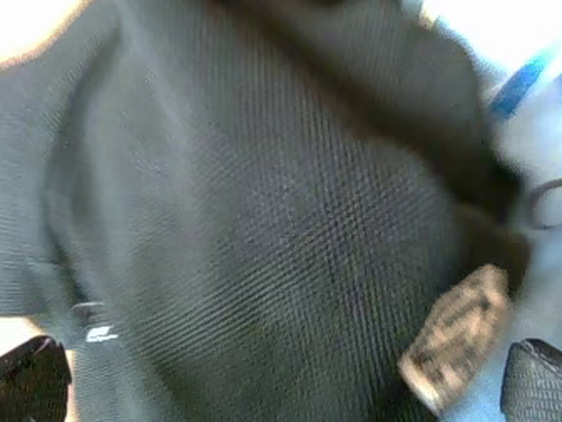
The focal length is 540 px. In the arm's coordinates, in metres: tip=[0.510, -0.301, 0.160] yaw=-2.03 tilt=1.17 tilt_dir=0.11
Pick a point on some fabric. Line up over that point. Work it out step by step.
Fabric: at (219, 174)
Where the gripper would land: (320, 369)
Offset right in the picture ~ -0.007 m
Offset up in the picture ~ 0.036 m
Picture right, in the arm's axes = (cos(yaw), sin(yaw)) = (cos(-2.03), sin(-2.03)) = (-0.443, -0.896)
Picture up, in the arm's axes = (-sin(yaw), cos(yaw)) = (0.896, -0.443)
Move = offset right * picture right + offset up * picture up = -0.007 * (-0.443, -0.896) + 0.036 * (0.896, -0.443) = (0.035, -0.010) m
Target = tip + move = (0.510, -0.301) + (0.035, -0.010) = (0.545, -0.311) m
Distance to move = sqrt(0.035**2 + (-0.010)**2) = 0.036 m
Lined up to begin with (within 0.02 m)? 0.036 >= 0.02, so no
